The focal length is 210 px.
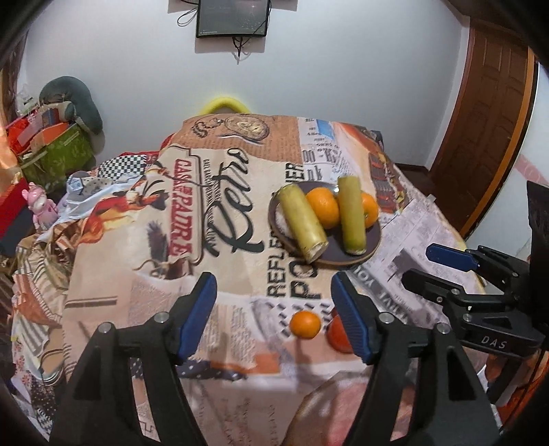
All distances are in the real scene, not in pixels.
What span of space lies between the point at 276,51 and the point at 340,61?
1.416 ft

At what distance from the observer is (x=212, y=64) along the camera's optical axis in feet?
3.115

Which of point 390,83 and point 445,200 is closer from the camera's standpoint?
point 390,83

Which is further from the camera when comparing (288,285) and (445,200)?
(445,200)

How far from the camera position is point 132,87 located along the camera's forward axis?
88.2cm

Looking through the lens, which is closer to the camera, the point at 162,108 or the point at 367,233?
the point at 367,233

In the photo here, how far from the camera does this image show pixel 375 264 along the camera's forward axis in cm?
29.2

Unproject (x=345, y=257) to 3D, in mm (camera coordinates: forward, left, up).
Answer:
(293, -101, -52)

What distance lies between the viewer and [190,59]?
0.889 meters

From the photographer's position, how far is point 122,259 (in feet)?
0.768

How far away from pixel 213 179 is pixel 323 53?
48.69 inches

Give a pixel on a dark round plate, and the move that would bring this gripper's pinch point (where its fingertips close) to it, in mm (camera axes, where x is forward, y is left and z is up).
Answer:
(372,242), offset (179, -155, 1)

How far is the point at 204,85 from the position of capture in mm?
1034

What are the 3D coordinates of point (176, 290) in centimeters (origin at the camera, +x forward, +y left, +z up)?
(22.8, 12.0, -8.4)

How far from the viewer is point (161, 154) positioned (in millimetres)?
393

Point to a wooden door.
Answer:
(487, 137)

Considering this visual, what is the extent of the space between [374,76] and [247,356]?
1701 mm

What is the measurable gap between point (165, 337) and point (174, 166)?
0.400 metres

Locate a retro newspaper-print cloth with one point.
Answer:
[223, 206]

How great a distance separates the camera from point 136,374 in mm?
160
